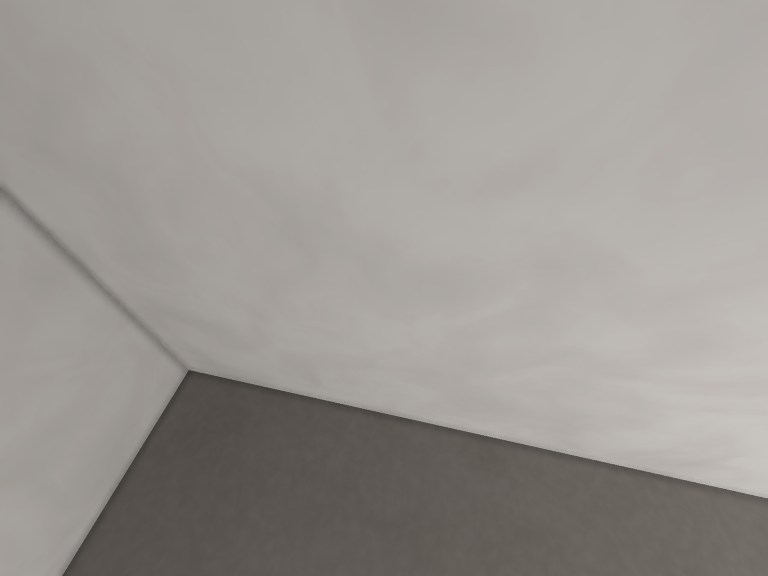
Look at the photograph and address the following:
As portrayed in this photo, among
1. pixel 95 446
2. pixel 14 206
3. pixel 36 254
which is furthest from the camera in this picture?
pixel 95 446

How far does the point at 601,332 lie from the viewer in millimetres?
832

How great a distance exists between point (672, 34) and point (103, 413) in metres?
1.896

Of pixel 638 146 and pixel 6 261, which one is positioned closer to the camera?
pixel 638 146

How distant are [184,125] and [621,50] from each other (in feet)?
2.292

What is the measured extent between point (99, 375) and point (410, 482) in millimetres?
1341

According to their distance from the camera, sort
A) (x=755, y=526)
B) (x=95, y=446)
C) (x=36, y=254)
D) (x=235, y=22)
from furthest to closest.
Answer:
1. (x=755, y=526)
2. (x=95, y=446)
3. (x=36, y=254)
4. (x=235, y=22)

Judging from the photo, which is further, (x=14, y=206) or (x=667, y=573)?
(x=667, y=573)

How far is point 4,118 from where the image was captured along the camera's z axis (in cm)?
69.4

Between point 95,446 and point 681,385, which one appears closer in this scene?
point 681,385

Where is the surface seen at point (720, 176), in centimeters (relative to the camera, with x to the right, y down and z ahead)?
(50.5, -16.7, 49.6)

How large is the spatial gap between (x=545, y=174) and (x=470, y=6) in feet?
0.876

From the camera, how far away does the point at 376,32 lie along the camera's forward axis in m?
0.445

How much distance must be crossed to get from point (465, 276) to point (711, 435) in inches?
44.61

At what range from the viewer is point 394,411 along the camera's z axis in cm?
161.7

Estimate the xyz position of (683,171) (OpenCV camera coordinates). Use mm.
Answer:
(454, -177, 501)

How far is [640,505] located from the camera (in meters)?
1.456

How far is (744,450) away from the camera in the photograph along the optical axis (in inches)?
46.09

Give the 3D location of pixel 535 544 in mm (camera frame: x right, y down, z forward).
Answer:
(624, 1056, 1361)

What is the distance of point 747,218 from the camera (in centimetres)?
53.6

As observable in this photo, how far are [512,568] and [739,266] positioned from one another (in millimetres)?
1359

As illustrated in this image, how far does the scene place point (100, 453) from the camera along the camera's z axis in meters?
1.331

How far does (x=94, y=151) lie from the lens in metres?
0.714
